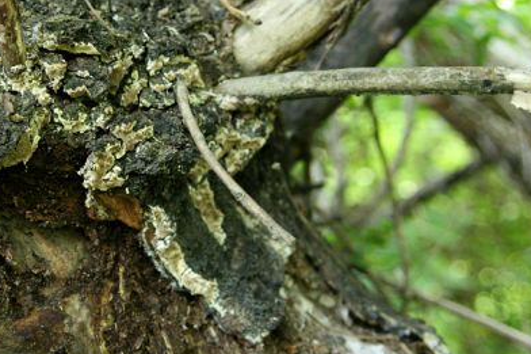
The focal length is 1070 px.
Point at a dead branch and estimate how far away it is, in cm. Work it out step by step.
Position in the image: (225, 174)
Edge pixels: (175, 87), (290, 250)
Apparent span = √((290 − 175)² + (250 − 87)²) = 199 px
True span ≈ 11.2 cm
Distance from the camera = focal length × true span / apparent span = 1070 × 11.2 / 199 = 60.2 cm
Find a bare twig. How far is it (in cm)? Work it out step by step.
Position in the image: (394, 205)
Edge pixels: (367, 96), (405, 305)
Apparent span = √((405 − 367)² + (305 − 96)²) = 212 px
True span ≈ 19.1 cm
Distance from the camera = focal length × true span / apparent span = 1070 × 19.1 / 212 = 96.4 cm
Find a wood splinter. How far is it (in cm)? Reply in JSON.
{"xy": [4, 4], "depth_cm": 57.5}
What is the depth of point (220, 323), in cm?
68.9
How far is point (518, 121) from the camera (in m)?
1.258
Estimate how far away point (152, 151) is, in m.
0.645
